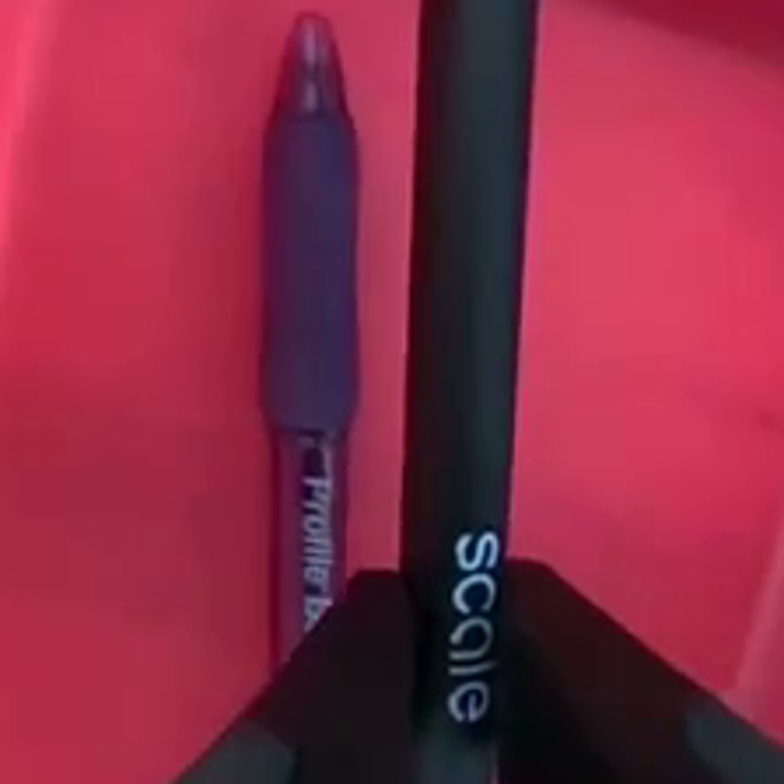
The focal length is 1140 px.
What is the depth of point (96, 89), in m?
0.139
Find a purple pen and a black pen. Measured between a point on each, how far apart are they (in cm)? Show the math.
Purple pen: pixel (309, 320), depth ≈ 14.2 cm
Black pen: pixel (474, 250), depth ≈ 9.9 cm
Gap in the image plane ≈ 1.4 cm
Depth gap = 14.2 - 9.9 = 4.3 cm
Total distance = √(gap in the image plane² + depth gap²) = √(1.4² + 4.3²) = 4.5 cm
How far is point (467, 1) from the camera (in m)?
0.097
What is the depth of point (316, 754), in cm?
6.7
